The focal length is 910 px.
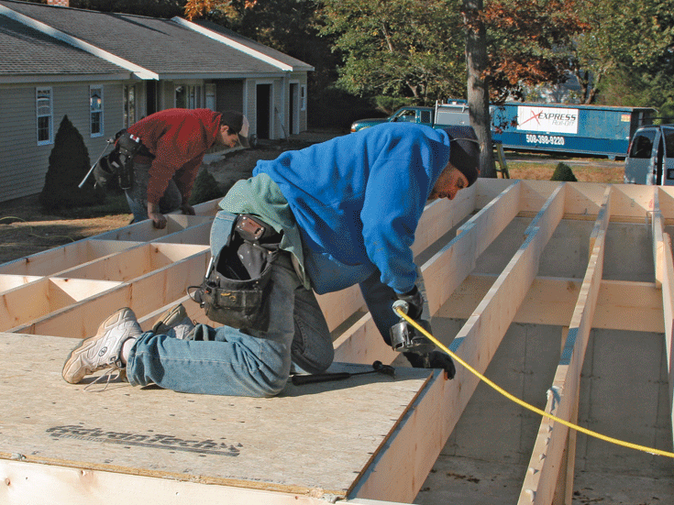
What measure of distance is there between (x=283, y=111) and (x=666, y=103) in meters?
13.8

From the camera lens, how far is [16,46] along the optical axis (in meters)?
18.4

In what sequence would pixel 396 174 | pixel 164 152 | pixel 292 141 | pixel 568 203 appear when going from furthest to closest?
pixel 292 141 → pixel 568 203 → pixel 164 152 → pixel 396 174

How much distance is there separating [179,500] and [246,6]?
18.7 metres

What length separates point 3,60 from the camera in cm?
1672

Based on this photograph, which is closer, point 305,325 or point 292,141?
point 305,325

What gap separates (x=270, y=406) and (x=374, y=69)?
32177mm

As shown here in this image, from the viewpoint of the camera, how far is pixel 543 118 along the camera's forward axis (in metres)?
29.1

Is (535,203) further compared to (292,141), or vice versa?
(292,141)

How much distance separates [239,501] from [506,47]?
1195 inches

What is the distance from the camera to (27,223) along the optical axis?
15855 millimetres

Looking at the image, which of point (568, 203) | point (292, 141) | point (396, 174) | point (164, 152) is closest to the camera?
point (396, 174)

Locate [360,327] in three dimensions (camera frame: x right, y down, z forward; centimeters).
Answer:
(12, 39, 473)

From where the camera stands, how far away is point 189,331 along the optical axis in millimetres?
3944

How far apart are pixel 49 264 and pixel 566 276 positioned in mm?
6286

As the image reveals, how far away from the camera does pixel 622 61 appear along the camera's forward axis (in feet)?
111

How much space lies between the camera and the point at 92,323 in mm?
5050

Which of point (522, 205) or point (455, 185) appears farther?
point (522, 205)

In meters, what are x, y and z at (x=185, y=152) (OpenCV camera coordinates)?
(-1.32, -0.87, 7.90)

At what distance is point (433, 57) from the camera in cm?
3360

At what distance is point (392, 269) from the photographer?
3572mm

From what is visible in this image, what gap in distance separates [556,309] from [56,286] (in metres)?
3.97

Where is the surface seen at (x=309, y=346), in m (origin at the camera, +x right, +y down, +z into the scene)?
(-0.12, 0.41, 3.90)
